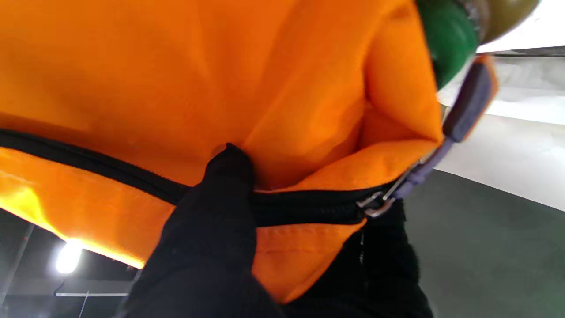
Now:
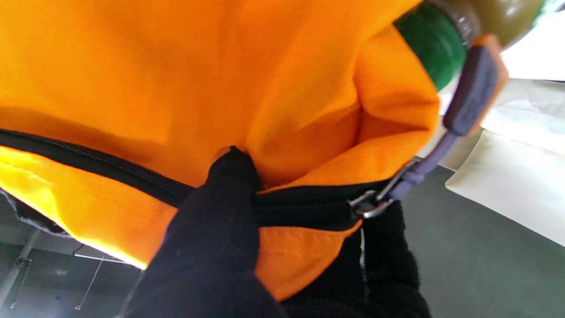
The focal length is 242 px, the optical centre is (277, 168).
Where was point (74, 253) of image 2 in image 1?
[55, 292]
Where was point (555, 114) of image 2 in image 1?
[505, 84]
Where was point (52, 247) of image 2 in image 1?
[28, 289]
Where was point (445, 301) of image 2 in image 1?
[436, 268]
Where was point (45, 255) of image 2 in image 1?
[21, 297]
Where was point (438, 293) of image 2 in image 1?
[429, 262]
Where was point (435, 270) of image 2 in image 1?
[423, 241]
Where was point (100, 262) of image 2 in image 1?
[85, 298]
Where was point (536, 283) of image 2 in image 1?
[513, 236]
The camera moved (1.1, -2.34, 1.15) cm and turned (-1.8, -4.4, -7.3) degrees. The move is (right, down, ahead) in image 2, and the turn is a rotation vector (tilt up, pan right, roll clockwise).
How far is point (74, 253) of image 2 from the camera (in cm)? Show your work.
In image 1: (55, 292)
Lens distortion: small
Corrected for the turn = (55, 292) rotated by (1.8, 4.4, 7.3) degrees = (78, 249)
Shift in x = 78 - 74 = 4 px, too small to triangulate
Depth ≈ 266.4 cm
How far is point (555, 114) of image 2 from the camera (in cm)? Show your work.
In image 1: (505, 84)
Lens distortion: too large to triangulate
Depth ≈ 41.7 cm
